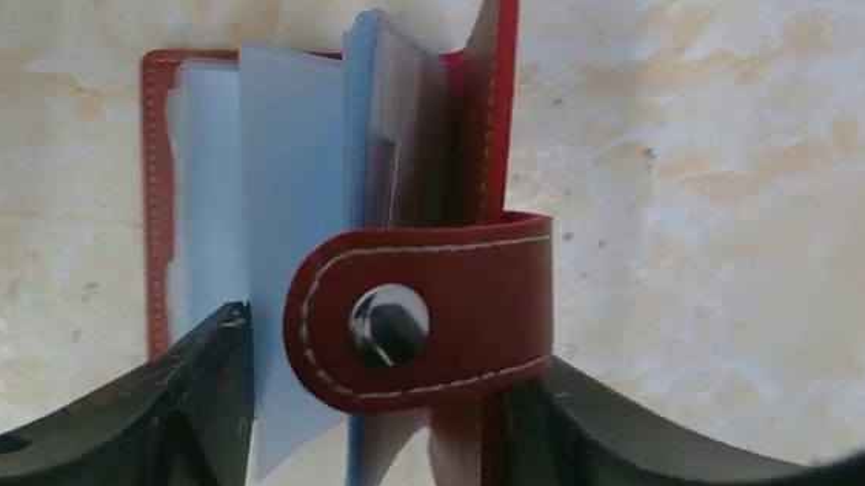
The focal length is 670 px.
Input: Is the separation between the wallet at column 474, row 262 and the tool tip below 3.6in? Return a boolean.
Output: True
